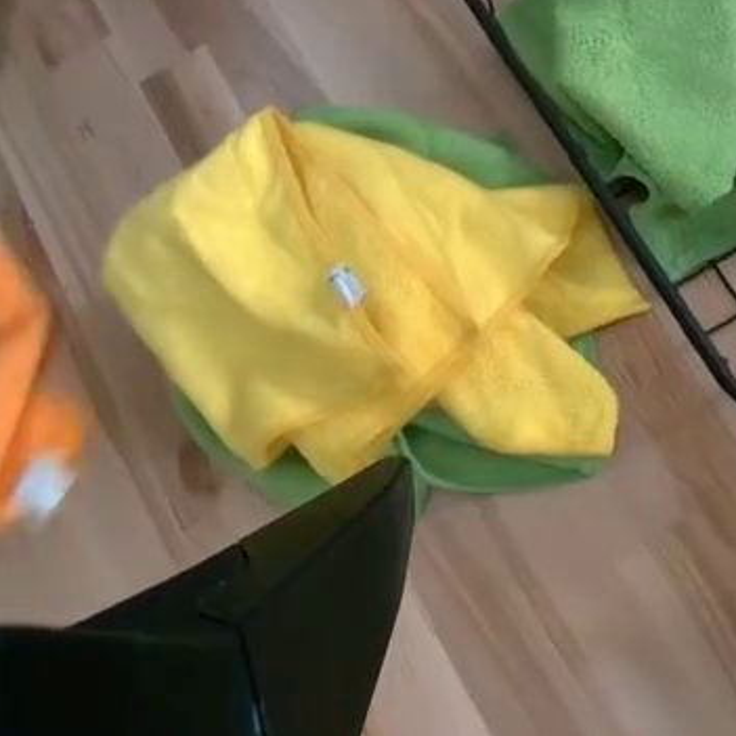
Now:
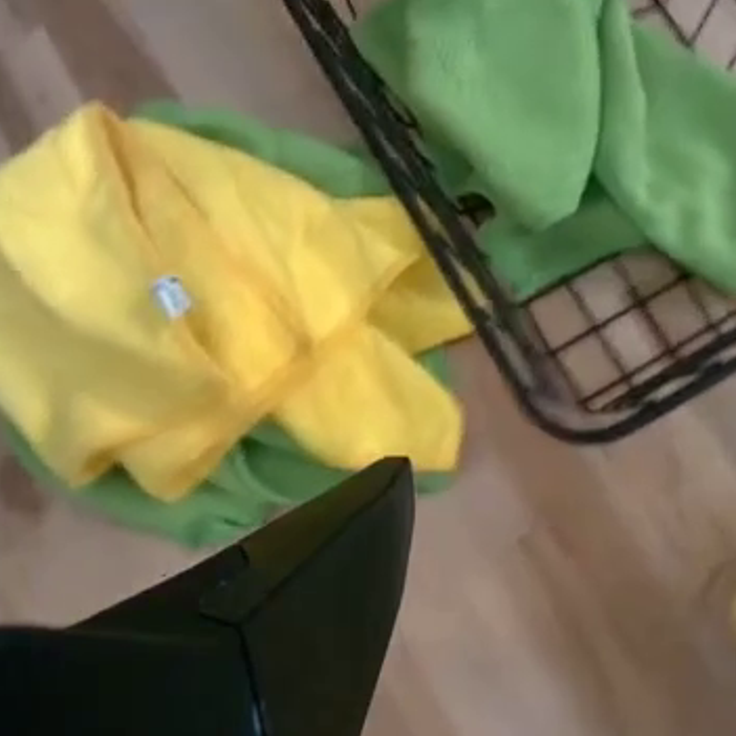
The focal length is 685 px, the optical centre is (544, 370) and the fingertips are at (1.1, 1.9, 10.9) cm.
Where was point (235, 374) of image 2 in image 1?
[406, 360]
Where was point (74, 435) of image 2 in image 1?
[255, 420]
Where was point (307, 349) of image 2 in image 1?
[472, 334]
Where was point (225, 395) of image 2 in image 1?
[396, 380]
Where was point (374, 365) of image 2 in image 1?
[530, 351]
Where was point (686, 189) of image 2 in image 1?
out of view
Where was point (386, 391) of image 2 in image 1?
[543, 376]
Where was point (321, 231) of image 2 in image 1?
[477, 221]
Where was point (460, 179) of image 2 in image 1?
[611, 164]
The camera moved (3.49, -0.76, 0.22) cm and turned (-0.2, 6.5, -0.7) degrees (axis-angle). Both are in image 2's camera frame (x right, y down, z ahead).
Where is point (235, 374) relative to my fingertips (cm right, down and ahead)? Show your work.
Same point in image 1: (406, 360)
Lens distortion: small
Corrected for the turn = (406, 360) rotated by (0.2, -6.5, 0.7) degrees = (323, 355)
Disparity in x = 323 - 235 = 88 px
Pixels from centre = 323 - 544 = -221 px
Depth = (focal length * move right - pixels from centre * move ahead) / disparity = (685 * 3.49 - (-221) * 0.22) / 88 = (2390.65 - (-48.62)) / 88 = 2439.27 / 88 = 27.7 cm
Right of the camera = (x - centre x) * depth / focal length = (235 - 544) * 27.7 / 685 = -12.5 cm
Down from the camera = (y - centre y) * depth / focal length = (374 - 370) * 27.7 / 685 = 0.2 cm
Offset = (right, down, depth) - fingertips = (-12.5, 0.2, 27.7) - (1.1, 1.9, 10.9) = (-13.6, -1.7, 16.8) cm
Would the fingertips close on that exact spot? no
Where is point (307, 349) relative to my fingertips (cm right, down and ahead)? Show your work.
Same point in image 1: (472, 334)
Lens distortion: small
Corrected for the turn = (472, 334) rotated by (0.2, -6.5, 0.7) degrees = (393, 330)
Disparity in x = 393 - 307 = 86 px
Pixels from centre = 393 - 544 = -151 px
Depth = (focal length * move right - pixels from centre * move ahead) / disparity = (685 * 3.49 - (-151) * 0.22) / 86 = (2390.65 - (-33.22)) / 86 = 2423.87 / 86 = 28.2 cm
Right of the camera = (x - centre x) * depth / focal length = (307 - 544) * 28.2 / 685 = -9.8 cm
Down from the camera = (y - centre y) * depth / focal length = (349 - 370) * 28.2 / 685 = -0.9 cm
Offset = (right, down, depth) - fingertips = (-9.8, -0.9, 28.2) - (1.1, 1.9, 10.9) = (-10.9, -2.8, 17.3) cm
Would the fingertips close on that exact spot? no
